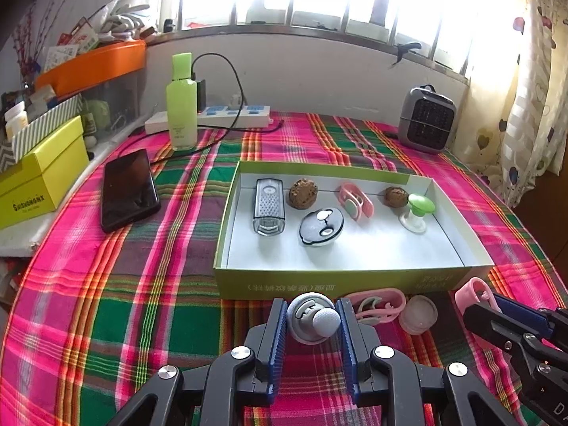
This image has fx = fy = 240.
When the phone is moved to the small grey heater, is the motion up or down in the image?
up
Keeping the walnut where it is, which way must the green-topped knob @ (x=419, y=212) be moved to reach it, right or left?
left
As the camera sees it, how much left or right, up or down, and forward or back does the phone @ (x=129, y=190) need to travel to get to the grey round-headed knob @ (x=313, y=319)? Give it in centimeters. Positive means right and up and forward.
(21.5, -9.4, -12.5)
